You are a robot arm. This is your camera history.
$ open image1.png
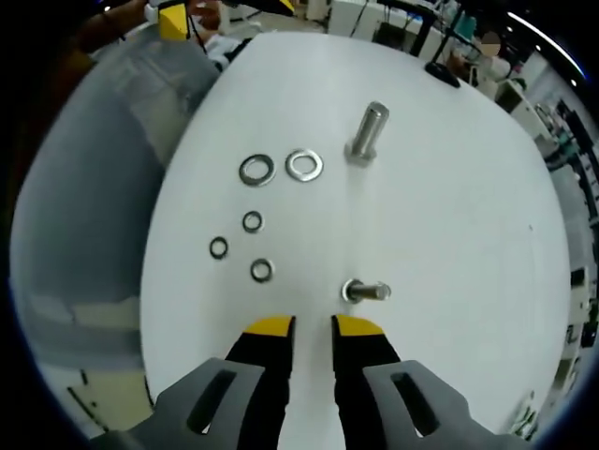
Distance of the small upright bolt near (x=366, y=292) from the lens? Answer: Its depth is about 113mm.
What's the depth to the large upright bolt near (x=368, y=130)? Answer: About 148mm.
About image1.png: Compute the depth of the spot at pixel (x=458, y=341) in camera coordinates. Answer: Somewhere near 138mm.
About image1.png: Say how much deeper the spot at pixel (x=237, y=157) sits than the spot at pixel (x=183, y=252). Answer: The spot at pixel (x=237, y=157) is farther by 30mm.
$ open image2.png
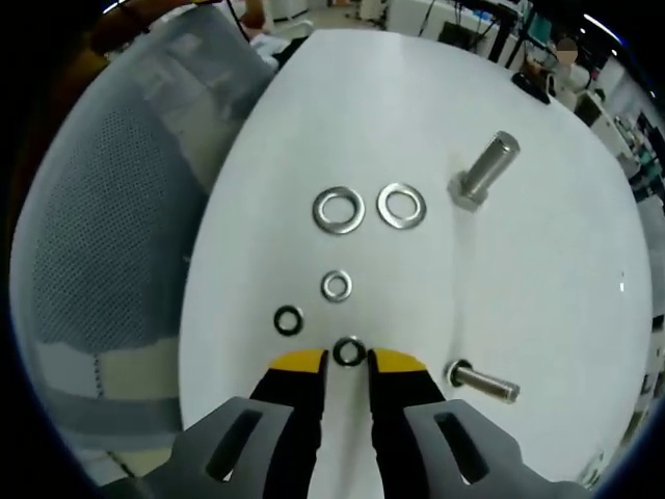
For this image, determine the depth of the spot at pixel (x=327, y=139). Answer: Maybe 169mm.
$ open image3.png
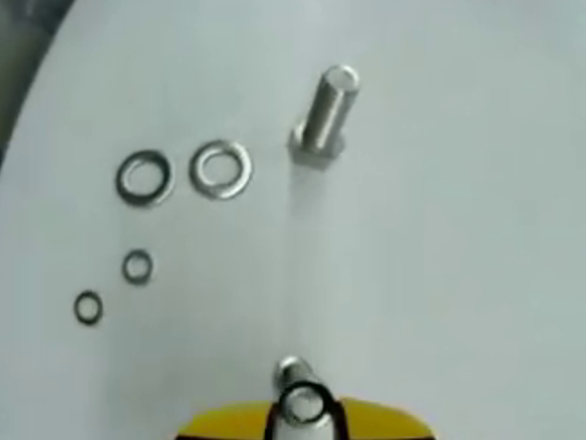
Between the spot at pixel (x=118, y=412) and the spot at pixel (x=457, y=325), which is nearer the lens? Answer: It looks like the spot at pixel (x=118, y=412) is nearer.
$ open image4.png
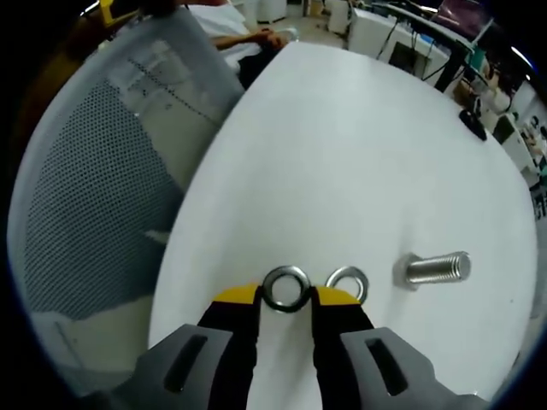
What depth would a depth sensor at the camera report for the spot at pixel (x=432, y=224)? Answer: 134mm, roughly.
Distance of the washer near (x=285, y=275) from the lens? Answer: Approximately 126mm.
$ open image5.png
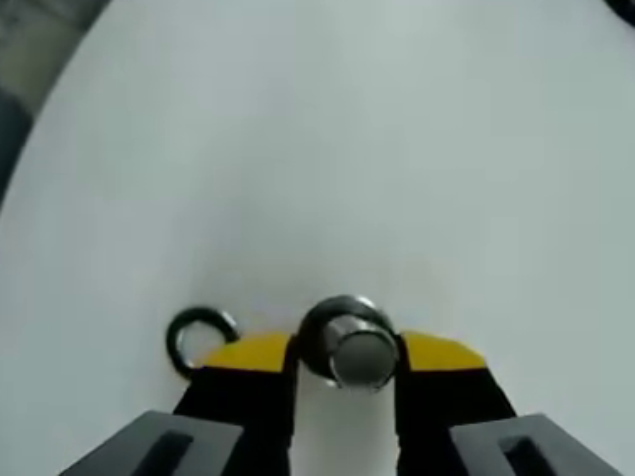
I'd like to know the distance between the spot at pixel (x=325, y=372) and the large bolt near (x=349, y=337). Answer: Estimated: 47mm.
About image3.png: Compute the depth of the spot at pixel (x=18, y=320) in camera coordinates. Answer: About 172mm.
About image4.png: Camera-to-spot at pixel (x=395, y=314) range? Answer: Around 109mm.
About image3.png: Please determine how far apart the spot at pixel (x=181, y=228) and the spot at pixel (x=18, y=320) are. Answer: It's about 113mm.
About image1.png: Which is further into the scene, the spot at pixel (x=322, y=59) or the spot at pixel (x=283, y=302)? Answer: That's the spot at pixel (x=322, y=59).
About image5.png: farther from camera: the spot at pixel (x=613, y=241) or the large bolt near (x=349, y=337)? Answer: My answer is the spot at pixel (x=613, y=241).
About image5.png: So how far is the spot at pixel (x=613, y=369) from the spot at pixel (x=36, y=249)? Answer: Somewhere around 337mm.
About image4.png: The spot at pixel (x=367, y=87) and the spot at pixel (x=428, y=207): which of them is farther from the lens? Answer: The spot at pixel (x=367, y=87), by depth.
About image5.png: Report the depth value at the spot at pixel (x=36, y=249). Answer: Roughly 152mm.
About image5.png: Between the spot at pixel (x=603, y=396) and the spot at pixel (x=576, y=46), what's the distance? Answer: About 252mm apart.
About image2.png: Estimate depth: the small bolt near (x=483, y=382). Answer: Looks like 81mm.
